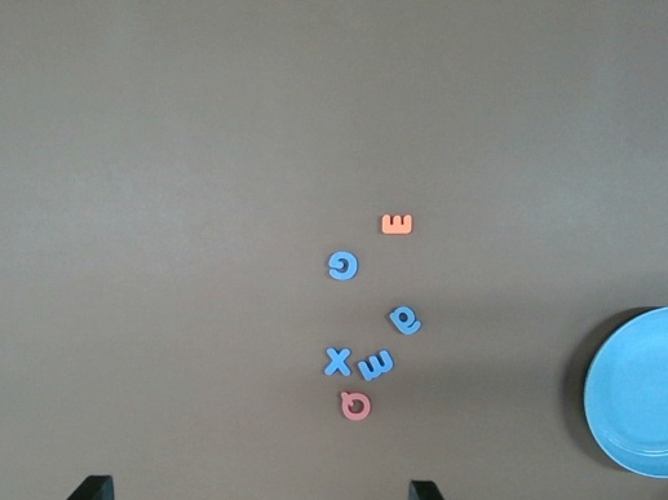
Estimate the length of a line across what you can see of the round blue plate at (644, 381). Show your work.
True size ≈ 18.4 cm
Edges: (643, 314), (643, 474)
Apparent size = 474 − 314 = 160 px
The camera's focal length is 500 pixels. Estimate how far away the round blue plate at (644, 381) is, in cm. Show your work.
Distance from the camera = focal length × true size / apparent size = 500 × 18.4 / 160 = 57.5 cm
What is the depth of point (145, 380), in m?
0.589
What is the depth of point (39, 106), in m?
0.552
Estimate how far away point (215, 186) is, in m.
0.560
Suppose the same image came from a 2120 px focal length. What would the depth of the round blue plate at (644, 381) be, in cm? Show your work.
Distance from the camera = focal length × true size / apparent size = 2120 × 18.4 / 160 = 243.8 cm
